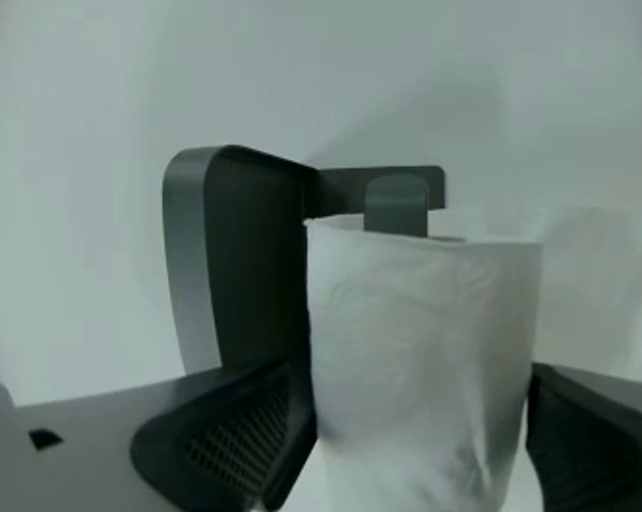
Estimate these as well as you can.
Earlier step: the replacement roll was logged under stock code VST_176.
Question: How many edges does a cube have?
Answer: A cube has 12 edges.

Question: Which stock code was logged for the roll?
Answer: VST_176

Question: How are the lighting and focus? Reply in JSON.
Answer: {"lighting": "dim, with a cool greenish tint", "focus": "slightly soft"}

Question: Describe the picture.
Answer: A two-fingered gripper holds a white paper roll at a dark holder against a pale surface.

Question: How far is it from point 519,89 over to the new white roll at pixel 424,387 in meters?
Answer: roughly 0.176 m

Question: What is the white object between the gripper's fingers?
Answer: A roll of white paper

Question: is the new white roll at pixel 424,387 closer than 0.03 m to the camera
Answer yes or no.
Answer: no

